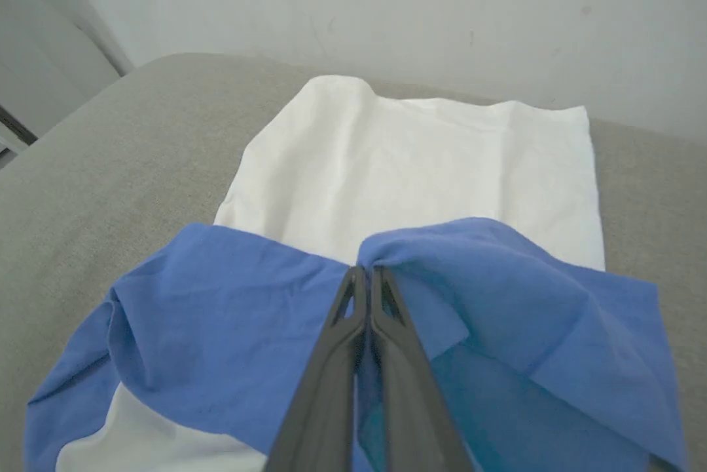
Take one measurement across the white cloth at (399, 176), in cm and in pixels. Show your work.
Actual size ≈ 27.9 cm
Opposite edges: (243, 156), (597, 202)
Size in the image = √((597 − 243)² + (202 − 156)²) = 357 px
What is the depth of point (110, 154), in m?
0.350
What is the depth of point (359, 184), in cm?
26.5
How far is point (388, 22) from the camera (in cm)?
46.2
